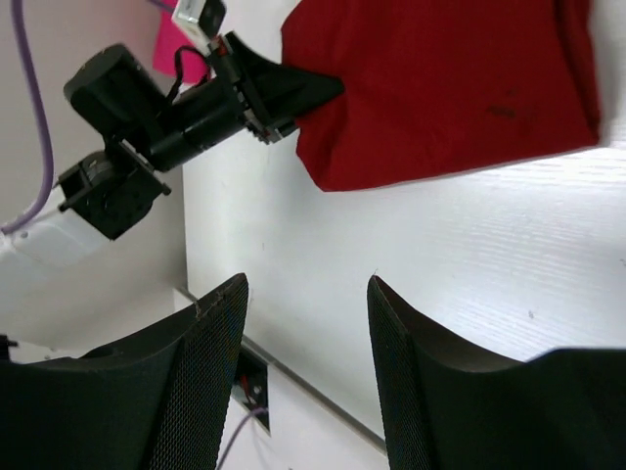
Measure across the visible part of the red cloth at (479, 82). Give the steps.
True size ≈ 20.1 cm
Edge pixels: (344, 93), (594, 73)
Apparent size = √((594 - 344)² + (93 - 73)²) = 251 px
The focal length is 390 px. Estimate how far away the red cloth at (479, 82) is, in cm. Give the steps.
Distance = focal length × true size / apparent size = 390 × 20.1 / 251 = 31.2 cm
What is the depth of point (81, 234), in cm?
35.4
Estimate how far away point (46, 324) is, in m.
0.72
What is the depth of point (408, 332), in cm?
8.9
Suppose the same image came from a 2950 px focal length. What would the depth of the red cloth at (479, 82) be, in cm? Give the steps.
Distance = focal length × true size / apparent size = 2950 × 20.1 / 251 = 236.2 cm
